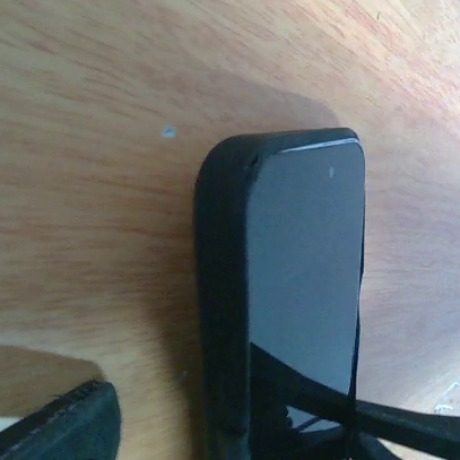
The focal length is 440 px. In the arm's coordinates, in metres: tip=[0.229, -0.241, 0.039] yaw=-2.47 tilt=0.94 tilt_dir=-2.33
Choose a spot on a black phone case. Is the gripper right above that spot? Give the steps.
Black phone case: pixel (222, 311)
Going straight down, the gripper lands at: (239, 382)
Offset right in the image ≈ -0.001 m
Offset up in the image ≈ 0.017 m
Image right, in the arm's axes = (cos(yaw), sin(yaw)) = (cos(-2.47), sin(-2.47)) = (-0.783, -0.622)
Image up, in the arm's axes = (-sin(yaw), cos(yaw)) = (0.622, -0.783)
Move = offset right × image right + offset up × image up = -0.001 × (-0.783, -0.622) + 0.017 × (0.622, -0.783) = (0.011, -0.013) m
Target = tip + move = (0.229, -0.241) + (0.011, -0.013) = (0.240, -0.254) m
Length of the move = √(0.011² + (-0.013)²) = 0.017 m
Lined up (within 0.02 m)? 0.017 < 0.02, so yes
